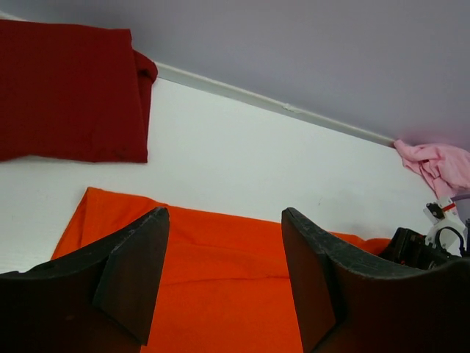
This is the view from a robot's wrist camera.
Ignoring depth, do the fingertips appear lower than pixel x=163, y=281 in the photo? no
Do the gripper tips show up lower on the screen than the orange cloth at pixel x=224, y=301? no
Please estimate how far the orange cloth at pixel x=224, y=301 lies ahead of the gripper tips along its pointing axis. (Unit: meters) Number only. 0.041
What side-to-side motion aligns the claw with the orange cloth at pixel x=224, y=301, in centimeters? 1.2 to the left
